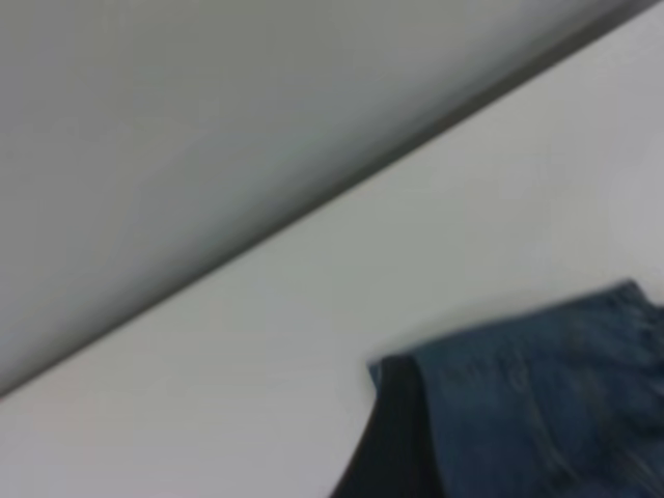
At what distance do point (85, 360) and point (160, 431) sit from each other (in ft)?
0.345

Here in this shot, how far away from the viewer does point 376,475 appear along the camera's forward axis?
85mm

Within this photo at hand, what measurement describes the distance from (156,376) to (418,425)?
18.96 inches

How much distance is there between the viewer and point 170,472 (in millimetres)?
505

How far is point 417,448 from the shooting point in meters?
0.092

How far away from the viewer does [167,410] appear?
52.8cm

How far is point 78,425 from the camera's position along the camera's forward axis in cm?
54.6

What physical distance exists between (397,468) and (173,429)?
1.539ft

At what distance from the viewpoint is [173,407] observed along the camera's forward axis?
20.79 inches

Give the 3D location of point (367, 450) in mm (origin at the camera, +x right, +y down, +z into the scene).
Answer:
(4, 28, 92)

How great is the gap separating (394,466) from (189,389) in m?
0.469

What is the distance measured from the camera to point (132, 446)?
524 millimetres

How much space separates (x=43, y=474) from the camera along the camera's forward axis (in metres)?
0.538

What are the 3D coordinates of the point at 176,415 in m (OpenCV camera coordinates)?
(-0.133, 0.131, 0.524)

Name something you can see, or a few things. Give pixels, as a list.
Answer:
- pants (549, 405)
